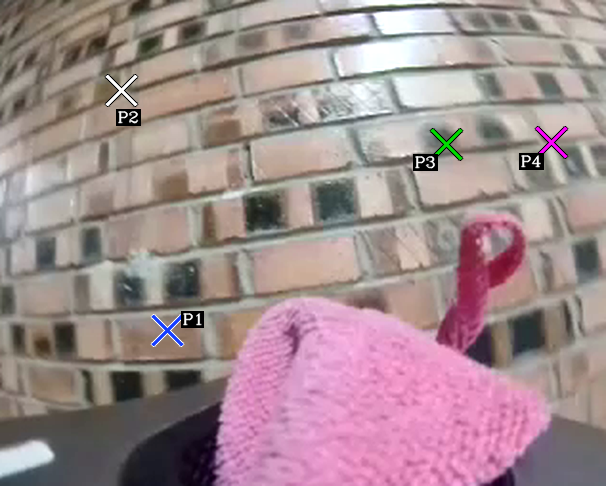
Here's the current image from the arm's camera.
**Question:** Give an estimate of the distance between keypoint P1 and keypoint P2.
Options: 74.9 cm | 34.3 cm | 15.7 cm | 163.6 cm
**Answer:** 34.3 cm

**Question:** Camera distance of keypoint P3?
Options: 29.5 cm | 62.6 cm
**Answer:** 29.5 cm

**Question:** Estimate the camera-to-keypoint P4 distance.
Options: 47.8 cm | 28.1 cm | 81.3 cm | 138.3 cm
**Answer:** 28.1 cm

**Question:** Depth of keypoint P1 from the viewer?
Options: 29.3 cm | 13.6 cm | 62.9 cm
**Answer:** 29.3 cm

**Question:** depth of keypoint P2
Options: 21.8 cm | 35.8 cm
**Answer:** 35.8 cm

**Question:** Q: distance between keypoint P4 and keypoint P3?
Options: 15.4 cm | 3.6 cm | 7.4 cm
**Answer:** 15.4 cm

